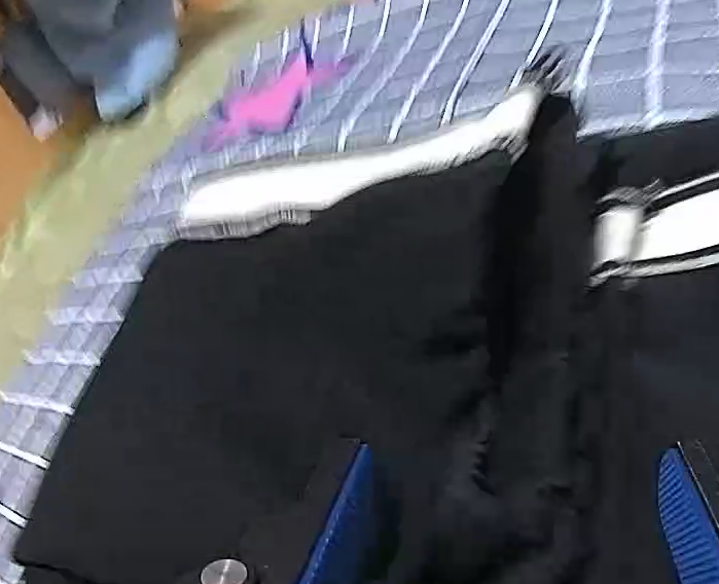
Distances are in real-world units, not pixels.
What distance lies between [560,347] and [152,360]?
18.7 cm

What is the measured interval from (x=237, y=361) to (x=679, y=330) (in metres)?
0.16

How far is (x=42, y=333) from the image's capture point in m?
0.46

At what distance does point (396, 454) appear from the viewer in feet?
0.59

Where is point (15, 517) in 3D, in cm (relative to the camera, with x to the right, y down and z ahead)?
(-20.3, 12.3, 30.8)

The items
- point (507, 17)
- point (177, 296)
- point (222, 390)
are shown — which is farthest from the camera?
point (507, 17)

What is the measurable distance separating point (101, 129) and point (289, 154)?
53.1 cm

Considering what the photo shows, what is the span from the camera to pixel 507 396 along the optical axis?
17.3cm

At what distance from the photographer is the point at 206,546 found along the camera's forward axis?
7.68 inches

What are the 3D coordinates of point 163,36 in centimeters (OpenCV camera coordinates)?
(-29.3, -35.0, 81.8)

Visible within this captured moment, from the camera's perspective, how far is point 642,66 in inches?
12.03

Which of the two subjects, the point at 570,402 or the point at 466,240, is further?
the point at 466,240

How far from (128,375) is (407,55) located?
0.32 metres

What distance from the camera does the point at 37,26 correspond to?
0.79m

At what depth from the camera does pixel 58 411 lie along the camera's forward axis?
36.1cm

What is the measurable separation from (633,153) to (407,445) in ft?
0.48

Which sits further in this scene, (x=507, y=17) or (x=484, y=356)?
(x=507, y=17)

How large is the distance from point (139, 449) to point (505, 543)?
6.34 inches

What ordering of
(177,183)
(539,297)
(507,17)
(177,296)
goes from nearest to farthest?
(539,297) < (177,296) < (507,17) < (177,183)

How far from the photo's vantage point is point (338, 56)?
54.5cm

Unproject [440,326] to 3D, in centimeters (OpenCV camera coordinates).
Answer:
(2.4, 1.0, 19.0)

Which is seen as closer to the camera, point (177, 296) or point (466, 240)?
point (466, 240)

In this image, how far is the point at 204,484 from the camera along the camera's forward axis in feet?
0.70
